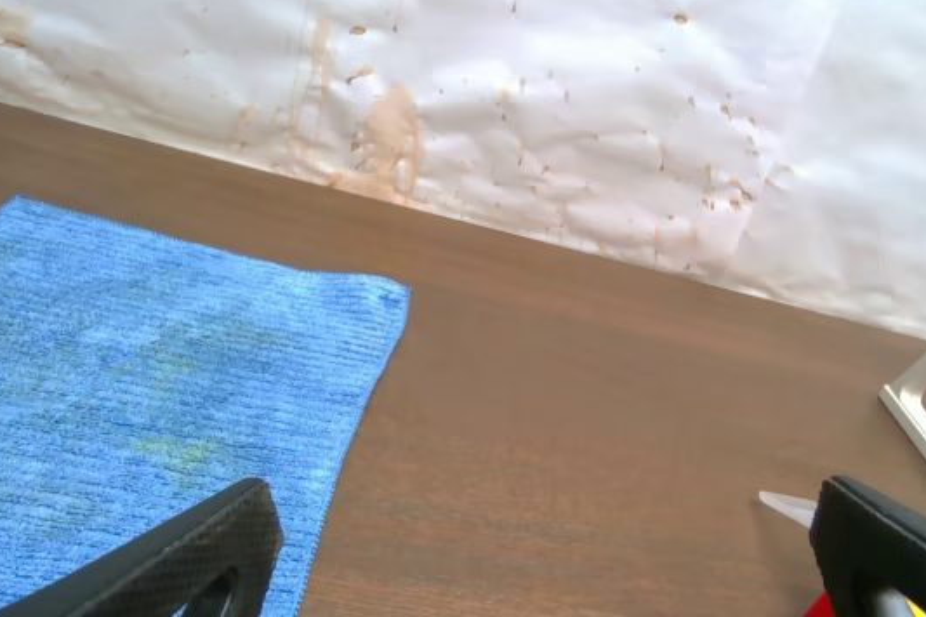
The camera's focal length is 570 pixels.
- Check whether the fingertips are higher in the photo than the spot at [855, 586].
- Yes.
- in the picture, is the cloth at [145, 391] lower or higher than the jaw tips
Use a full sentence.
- The cloth at [145, 391] is higher in the picture.
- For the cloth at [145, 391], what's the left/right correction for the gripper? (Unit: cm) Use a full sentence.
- The lateral move that lines the hand up with the cloth at [145, 391] is 22.4 centimeters to the left.
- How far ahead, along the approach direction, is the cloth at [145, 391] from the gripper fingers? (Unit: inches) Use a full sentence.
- The approach-axis offset between the TCP and the cloth at [145, 391] is 6.6 inches.
